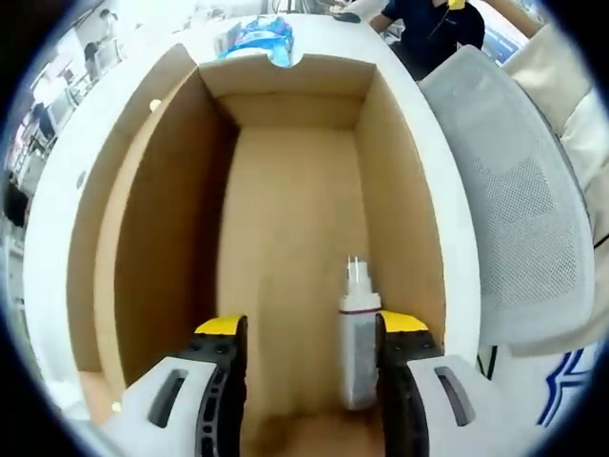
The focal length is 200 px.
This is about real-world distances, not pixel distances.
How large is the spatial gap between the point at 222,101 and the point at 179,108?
5.9 centimetres

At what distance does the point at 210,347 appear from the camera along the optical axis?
0.068 metres

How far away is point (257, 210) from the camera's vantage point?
0.541 feet

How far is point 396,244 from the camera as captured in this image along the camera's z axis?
4.75 inches

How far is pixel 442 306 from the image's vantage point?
0.073 m

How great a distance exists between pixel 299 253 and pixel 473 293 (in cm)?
19.7

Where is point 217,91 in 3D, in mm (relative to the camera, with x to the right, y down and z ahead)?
(-86, -122, 137)

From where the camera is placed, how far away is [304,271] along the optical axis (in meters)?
0.153

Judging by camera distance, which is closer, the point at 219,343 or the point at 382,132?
the point at 219,343

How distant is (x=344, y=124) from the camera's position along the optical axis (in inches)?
7.61

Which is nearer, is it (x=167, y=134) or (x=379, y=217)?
(x=167, y=134)

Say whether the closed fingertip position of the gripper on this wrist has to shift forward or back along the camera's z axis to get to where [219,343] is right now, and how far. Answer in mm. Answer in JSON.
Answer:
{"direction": "back", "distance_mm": 52}

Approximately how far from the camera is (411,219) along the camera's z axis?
0.340 feet

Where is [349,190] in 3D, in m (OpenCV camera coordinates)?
(0.034, -0.033, 0.180)

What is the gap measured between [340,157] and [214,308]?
17.8cm

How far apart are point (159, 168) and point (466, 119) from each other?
379 mm

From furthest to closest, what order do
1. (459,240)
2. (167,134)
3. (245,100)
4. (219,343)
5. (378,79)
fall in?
(459,240) > (245,100) > (378,79) > (167,134) > (219,343)

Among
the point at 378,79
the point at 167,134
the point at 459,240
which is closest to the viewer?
the point at 167,134

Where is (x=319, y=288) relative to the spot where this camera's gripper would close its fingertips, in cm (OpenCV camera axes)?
(0.8, -0.3, 2.6)

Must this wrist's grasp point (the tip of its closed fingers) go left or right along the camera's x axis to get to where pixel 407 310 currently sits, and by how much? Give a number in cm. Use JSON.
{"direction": "right", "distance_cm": 5.9}

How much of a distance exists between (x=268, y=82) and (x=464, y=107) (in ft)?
0.971

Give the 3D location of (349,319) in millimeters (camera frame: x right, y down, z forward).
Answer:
(24, 60, 119)

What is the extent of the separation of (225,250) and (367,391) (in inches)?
6.06

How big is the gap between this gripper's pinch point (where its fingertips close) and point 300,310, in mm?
25

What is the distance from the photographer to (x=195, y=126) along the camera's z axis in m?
0.130

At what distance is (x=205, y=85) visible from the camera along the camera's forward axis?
0.127 metres
